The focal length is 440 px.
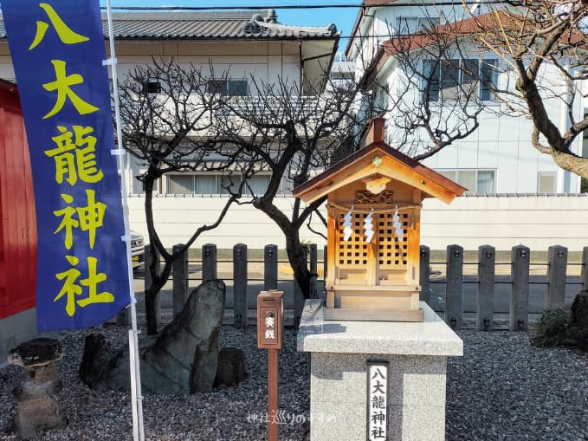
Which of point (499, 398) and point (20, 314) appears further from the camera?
point (20, 314)

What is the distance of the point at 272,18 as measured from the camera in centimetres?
1718

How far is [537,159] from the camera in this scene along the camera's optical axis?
1524 centimetres

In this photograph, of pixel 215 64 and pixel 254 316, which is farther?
pixel 215 64

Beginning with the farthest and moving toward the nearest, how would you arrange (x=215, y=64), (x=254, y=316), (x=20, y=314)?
(x=215, y=64) → (x=254, y=316) → (x=20, y=314)

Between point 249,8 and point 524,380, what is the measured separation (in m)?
7.07

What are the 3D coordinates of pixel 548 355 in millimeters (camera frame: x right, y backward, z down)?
(3558, -6189, 1888)

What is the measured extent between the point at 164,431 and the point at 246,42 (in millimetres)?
13012

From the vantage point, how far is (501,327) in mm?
7744

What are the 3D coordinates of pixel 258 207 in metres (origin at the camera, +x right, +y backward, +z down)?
(-0.49, -6.13, -0.18)

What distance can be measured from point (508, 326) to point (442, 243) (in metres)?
8.19

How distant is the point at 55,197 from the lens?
12.1 ft

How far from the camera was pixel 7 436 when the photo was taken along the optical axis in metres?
4.07

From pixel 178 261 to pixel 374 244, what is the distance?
171 inches

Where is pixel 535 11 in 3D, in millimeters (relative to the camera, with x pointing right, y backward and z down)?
(2854, -5231, -2466)

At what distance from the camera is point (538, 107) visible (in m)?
5.54

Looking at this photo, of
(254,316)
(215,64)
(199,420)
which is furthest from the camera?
(215,64)

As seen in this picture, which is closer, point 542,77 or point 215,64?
point 542,77

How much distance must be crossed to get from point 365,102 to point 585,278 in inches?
232

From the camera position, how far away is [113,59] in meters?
3.50

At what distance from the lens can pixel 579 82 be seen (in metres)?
13.7

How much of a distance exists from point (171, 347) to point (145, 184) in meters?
2.58

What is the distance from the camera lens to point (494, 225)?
15440 mm
